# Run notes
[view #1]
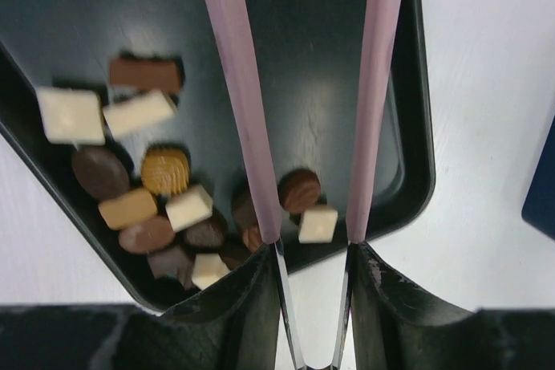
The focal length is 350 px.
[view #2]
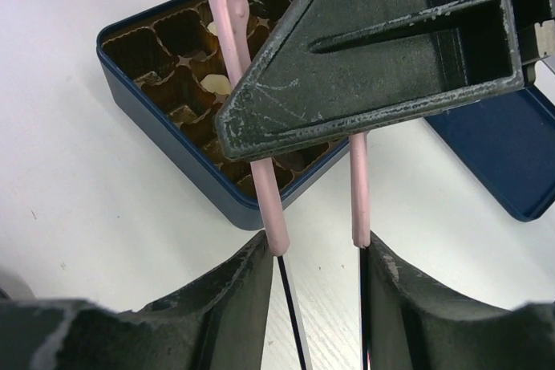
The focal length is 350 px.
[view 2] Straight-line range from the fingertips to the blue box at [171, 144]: six inches.
